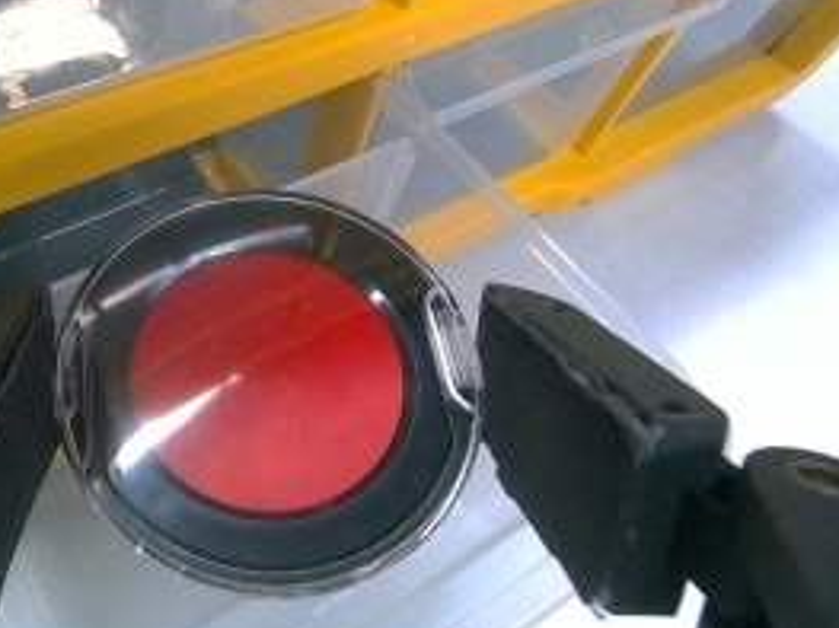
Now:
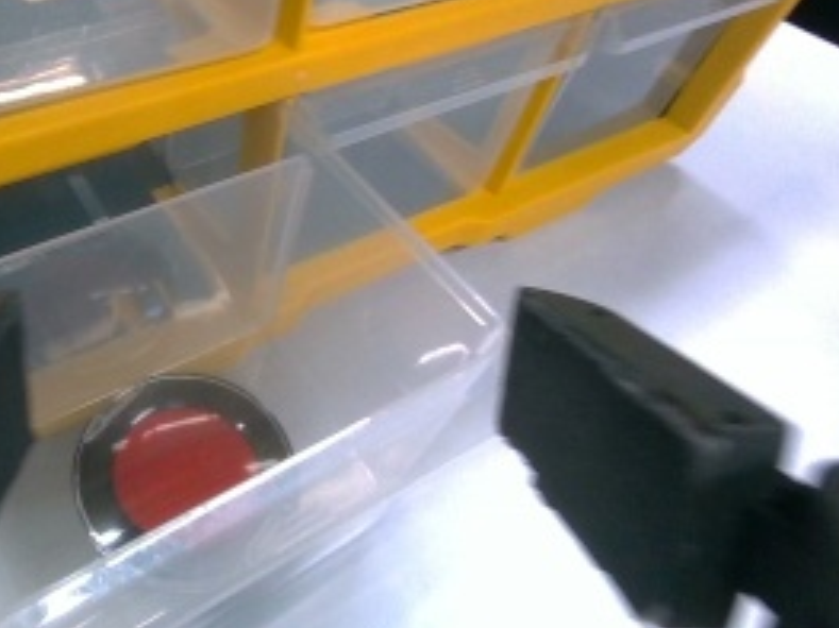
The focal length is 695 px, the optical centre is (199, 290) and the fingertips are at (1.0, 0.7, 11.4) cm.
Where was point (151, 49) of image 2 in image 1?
[217, 9]
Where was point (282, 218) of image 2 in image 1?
[371, 213]
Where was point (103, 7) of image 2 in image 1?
out of view
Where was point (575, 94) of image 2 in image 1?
[688, 35]
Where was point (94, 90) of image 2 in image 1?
[155, 73]
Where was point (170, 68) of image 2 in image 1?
[252, 39]
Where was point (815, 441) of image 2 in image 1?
out of view
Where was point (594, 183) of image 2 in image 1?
[690, 136]
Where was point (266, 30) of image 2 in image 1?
out of view
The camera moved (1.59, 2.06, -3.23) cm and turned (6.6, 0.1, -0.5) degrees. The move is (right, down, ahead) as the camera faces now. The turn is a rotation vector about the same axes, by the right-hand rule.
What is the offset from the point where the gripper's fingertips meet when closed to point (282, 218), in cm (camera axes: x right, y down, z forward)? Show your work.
In image 1: (371, 213)
Lens distortion: small
Without the rotation = (371, 213) rotated by (-6.6, -0.1, 0.5) degrees = (369, 295)
Disparity in x = 369 - 282 = 87 px
Pixels from centre = 369 - 199 = 170 px
Depth = (focal length * move right - pixels from centre * move ahead) / disparity = (695 * 1.59 - 170 * (-3.23)) / 87 = (1105.05 - (-549.1)) / 87 = 1654.15 / 87 = 19.0 cm
Right of the camera = (x - centre x) * depth / focal length = (282 - 199) * 19.0 / 695 = 2.3 cm
Down from the camera = (y - centre y) * depth / focal length = (218 - 290) * 19.0 / 695 = -2.0 cm
Offset = (right, down, depth) - fingertips = (2.3, -2.0, 19.0) - (1.0, 0.7, 11.4) = (1.3, -2.7, 7.6) cm
Would the fingertips close on that exact spot? no
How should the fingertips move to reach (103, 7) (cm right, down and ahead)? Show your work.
In image 1: out of view, so can't triangulate
Depth by eye: about 14.2 cm
Right of the camera = (x - centre x) * depth / focal length = (103 - 199) * 14.2 / 695 = -2.0 cm
Down from the camera = (y - centre y) * depth / focal length = (7 - 290) * 14.2 / 695 = -5.8 cm
Offset = (right, down, depth) - fingertips = (-2.0, -5.8, 14.2) - (1.0, 0.7, 11.4) = (-3.0, -6.5, 2.8) cm
Would the fingertips close on that exact spot? no
